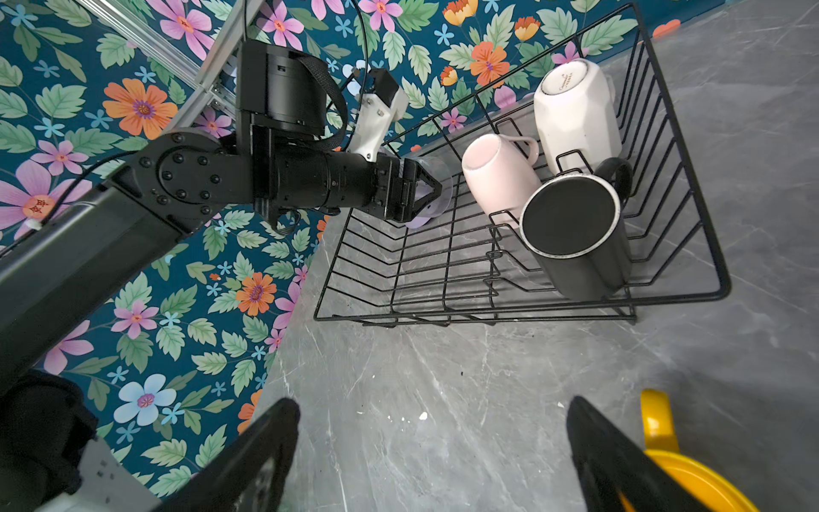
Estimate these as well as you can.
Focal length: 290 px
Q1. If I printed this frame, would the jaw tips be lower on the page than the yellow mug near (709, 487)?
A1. No.

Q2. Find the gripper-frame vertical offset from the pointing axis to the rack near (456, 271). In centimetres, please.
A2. Down: 15.0 centimetres.

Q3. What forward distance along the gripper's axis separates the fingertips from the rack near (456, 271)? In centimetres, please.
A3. 33.0 centimetres.

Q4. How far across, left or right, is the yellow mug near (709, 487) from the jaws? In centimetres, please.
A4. Right: 15.8 centimetres.

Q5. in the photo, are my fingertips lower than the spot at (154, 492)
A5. No.

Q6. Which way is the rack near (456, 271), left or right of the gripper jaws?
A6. Right.

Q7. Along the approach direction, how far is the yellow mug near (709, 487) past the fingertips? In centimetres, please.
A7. 2.3 centimetres.

